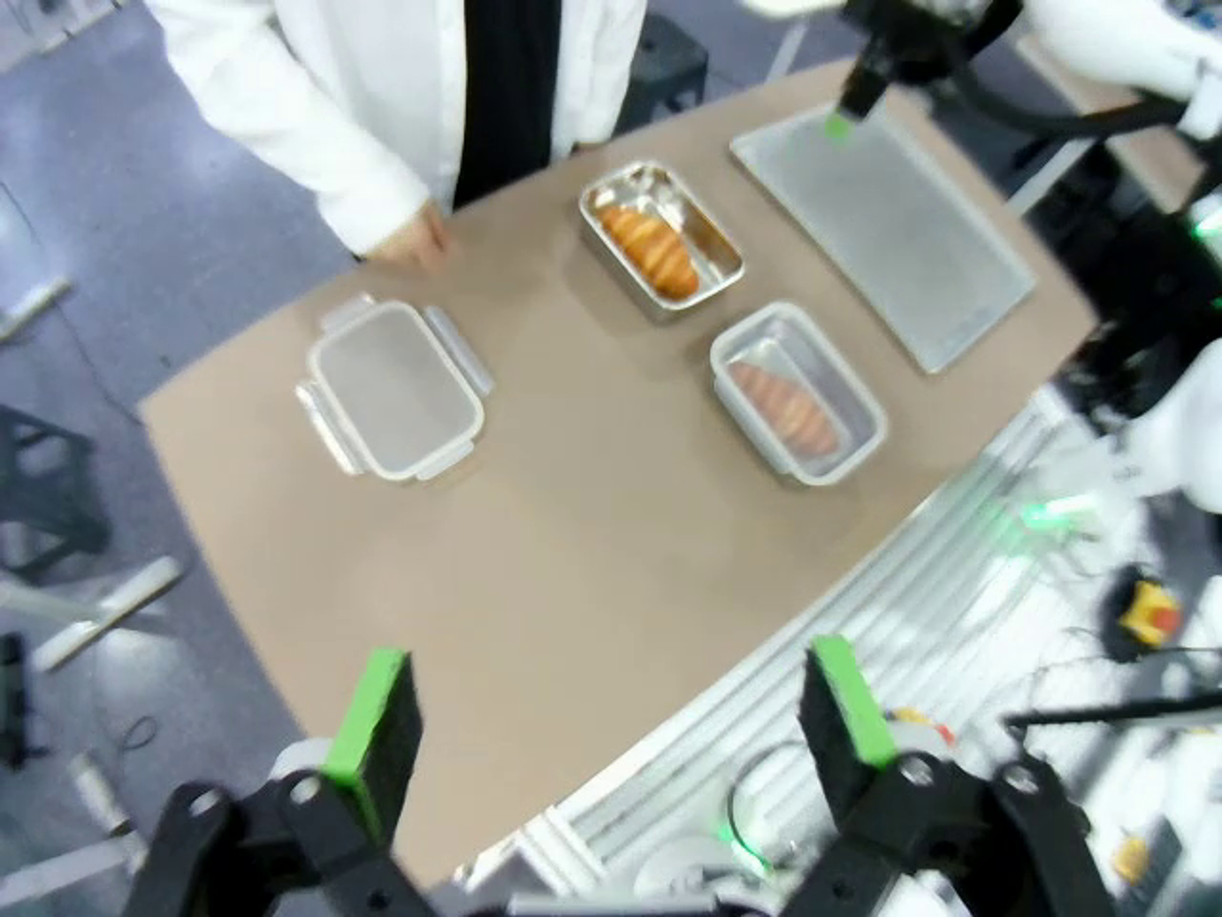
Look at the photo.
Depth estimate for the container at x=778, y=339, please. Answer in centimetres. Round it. 76 cm
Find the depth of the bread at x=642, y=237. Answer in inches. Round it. 29 in
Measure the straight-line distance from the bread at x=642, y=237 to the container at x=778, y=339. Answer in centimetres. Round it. 19 cm
